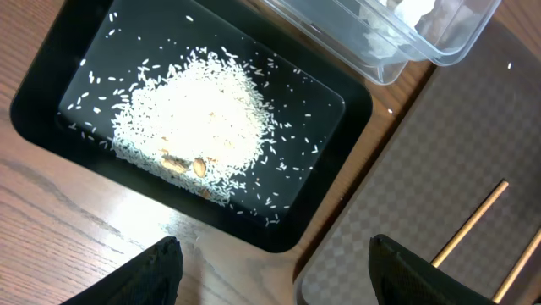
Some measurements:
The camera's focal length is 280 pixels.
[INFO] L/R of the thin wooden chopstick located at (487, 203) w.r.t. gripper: Right
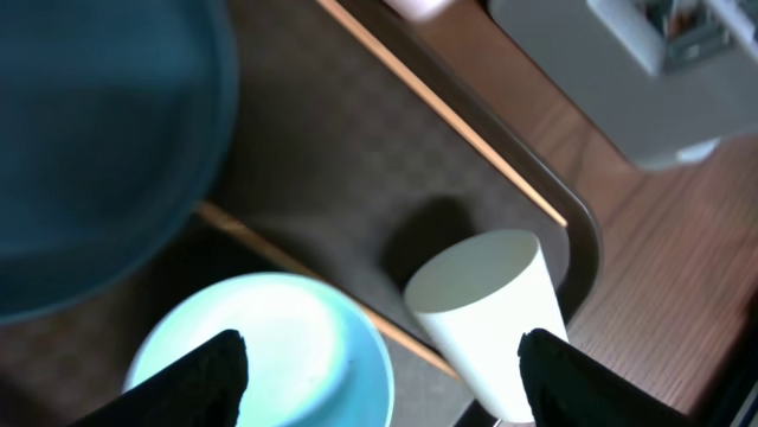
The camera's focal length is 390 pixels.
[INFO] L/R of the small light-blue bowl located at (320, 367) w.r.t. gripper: Left
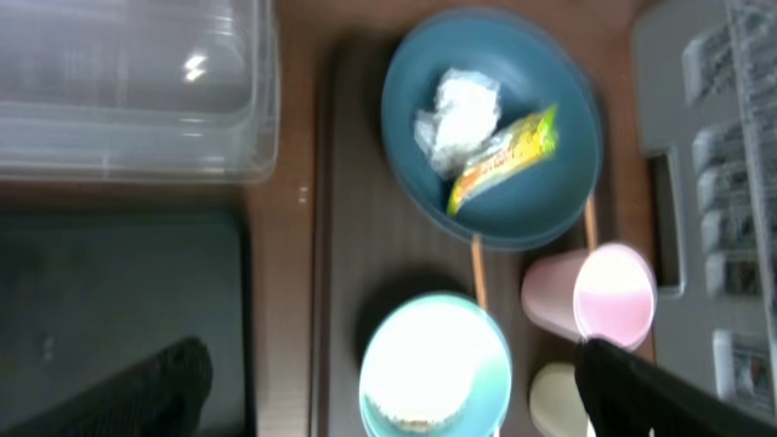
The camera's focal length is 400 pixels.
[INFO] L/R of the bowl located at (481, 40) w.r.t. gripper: Right
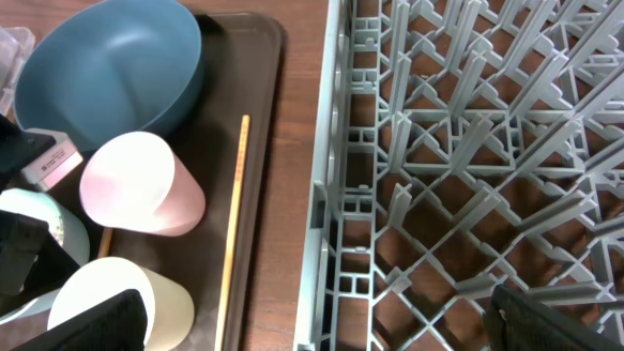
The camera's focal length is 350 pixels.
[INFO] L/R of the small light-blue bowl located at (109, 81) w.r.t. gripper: Left
